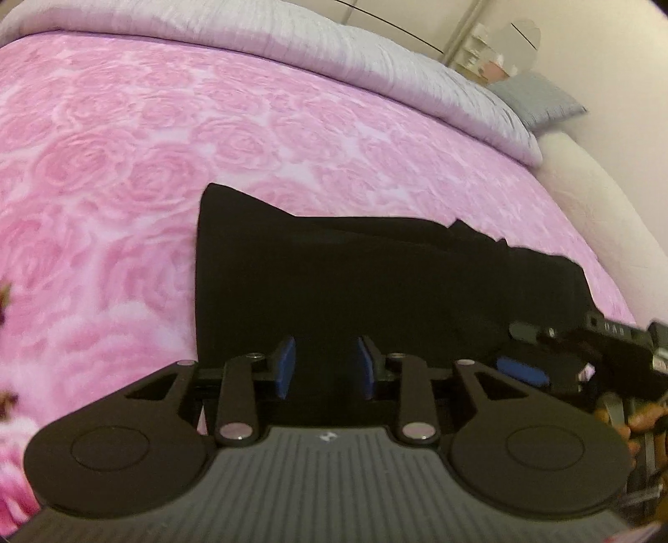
> How far back from the lens is pixel 164,31?
Options: 48.8 centimetres | 29.9 centimetres | 79.4 centimetres | 129.3 centimetres
48.8 centimetres
> Please report the distance between the lens and pixel 213,246.
Options: 2.3 centimetres | 20.6 centimetres | 9.9 centimetres | 4.7 centimetres
20.6 centimetres
> What is the direct line distance between pixel 415,242 and pixel 105,273?
Options: 13.2 centimetres | 19.0 centimetres | 39.4 centimetres | 27.3 centimetres
27.3 centimetres
> Which object has the greater depth, pixel 415,242 or pixel 539,38?
Options: pixel 415,242 | pixel 539,38
pixel 539,38
> Not the pixel distance, the real one: how far is pixel 231,425 from pixel 164,31?
Options: 80.3 centimetres | 130.6 centimetres
80.3 centimetres
